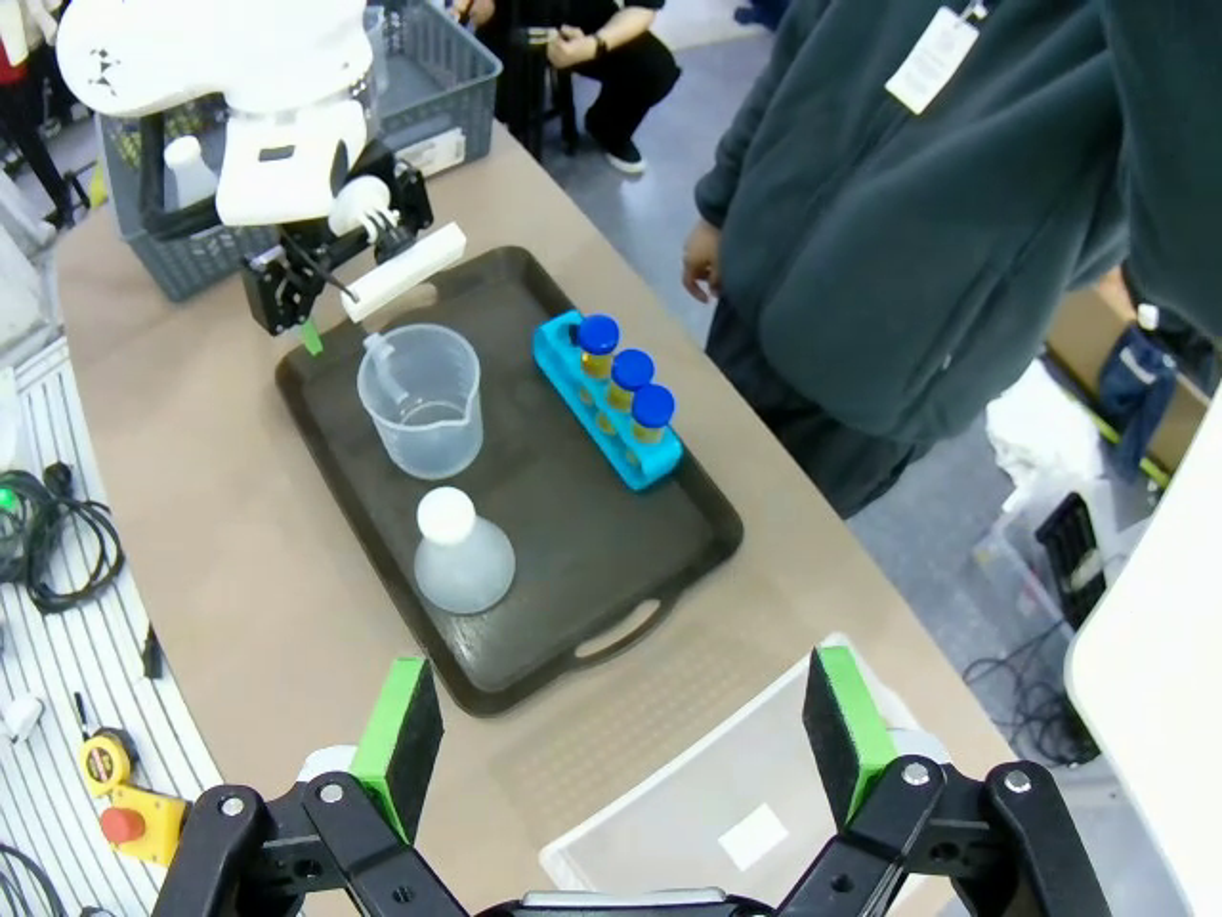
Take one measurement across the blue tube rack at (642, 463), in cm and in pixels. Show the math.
Real span ≈ 17.3 cm
Opposite edges: (548, 322), (664, 477)
Span in pixels = √((664 - 548)² + (477 - 322)²) = 194 px
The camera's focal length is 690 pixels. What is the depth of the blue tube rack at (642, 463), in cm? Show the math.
Distance = focal length · real span / span in pixels = 690 · 17.3 / 194 = 61.5 cm
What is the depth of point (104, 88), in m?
0.257
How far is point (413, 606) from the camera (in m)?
0.547
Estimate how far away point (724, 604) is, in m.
0.592
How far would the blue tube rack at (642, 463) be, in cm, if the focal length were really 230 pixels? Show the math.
Distance = focal length · real span / span in pixels = 230 · 17.3 / 194 = 20.5 cm
